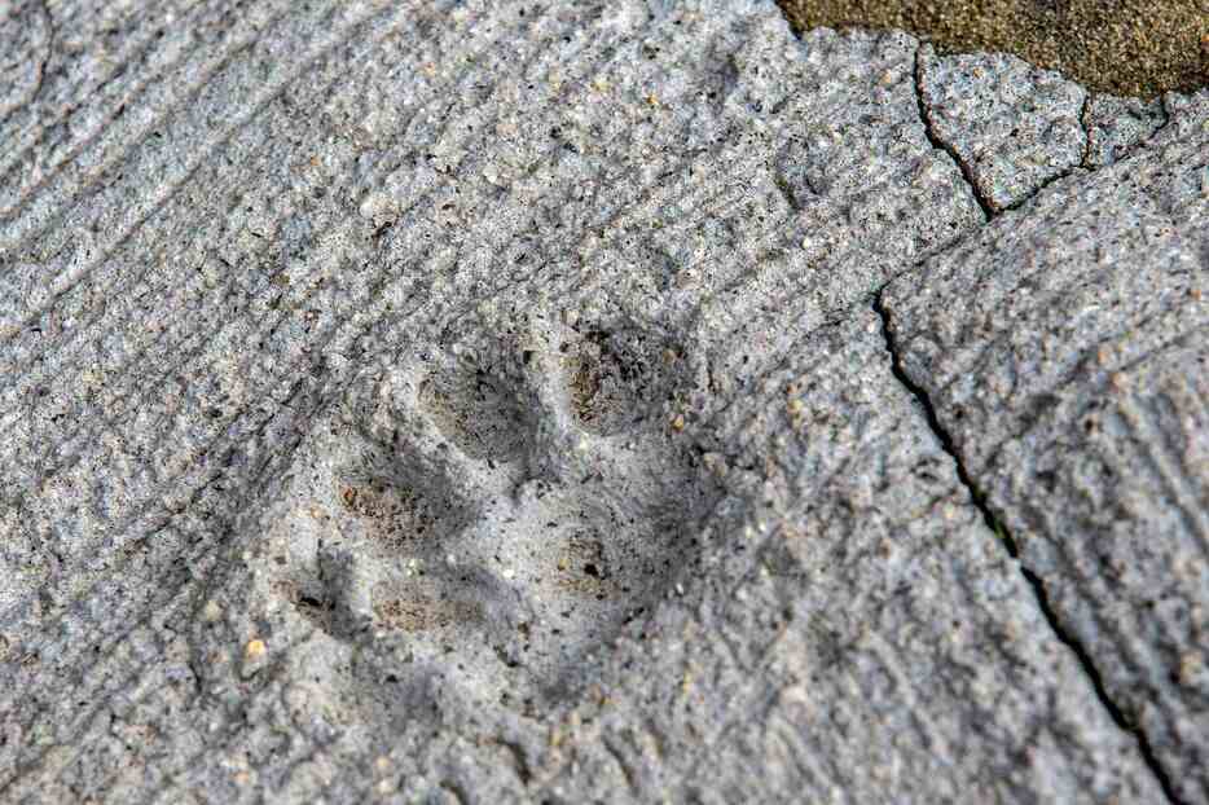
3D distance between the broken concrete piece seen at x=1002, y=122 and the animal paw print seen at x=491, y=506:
4.0 inches
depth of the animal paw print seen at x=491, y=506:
10.0 inches
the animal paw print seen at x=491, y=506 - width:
2.0 inches
